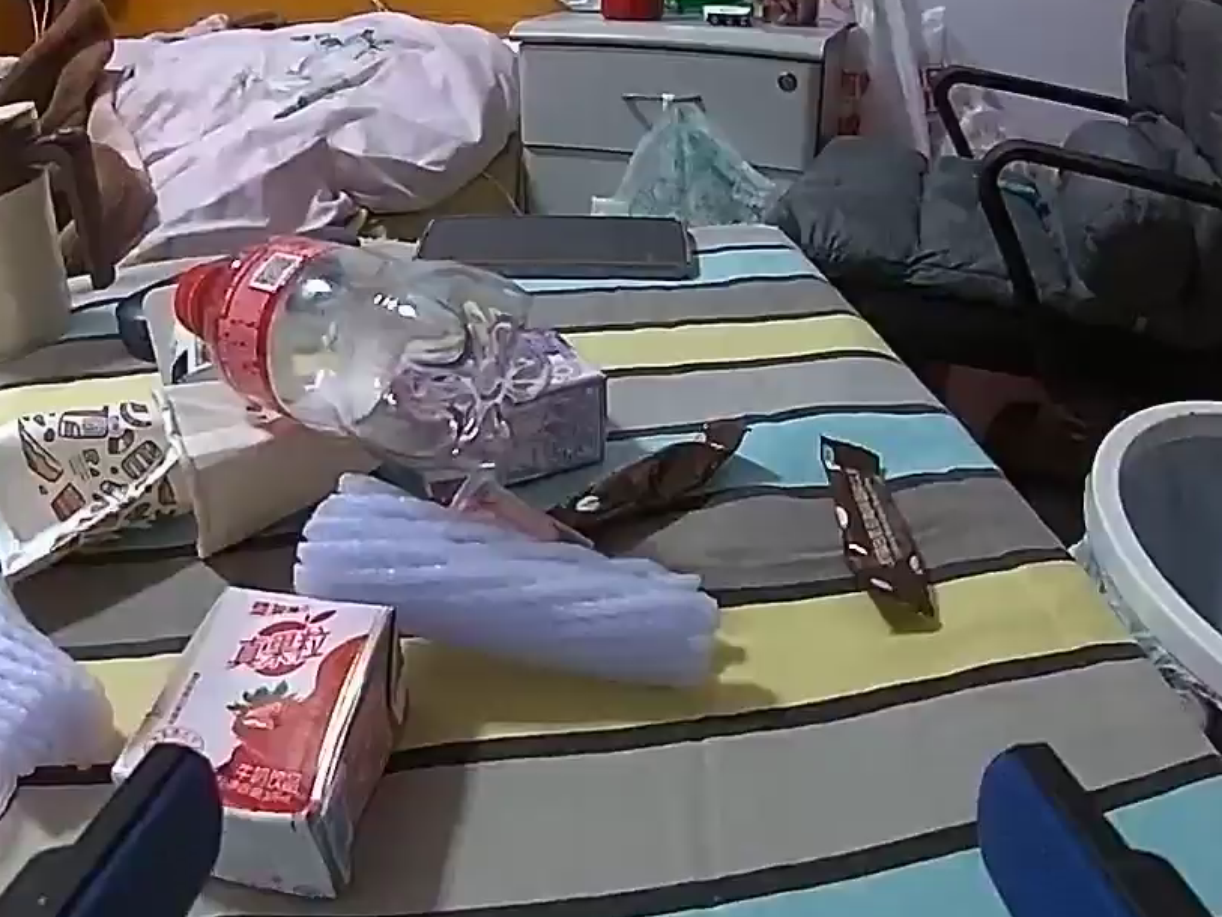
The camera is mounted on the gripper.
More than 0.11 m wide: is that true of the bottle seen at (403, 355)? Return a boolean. False
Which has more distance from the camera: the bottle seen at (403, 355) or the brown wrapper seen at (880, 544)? The brown wrapper
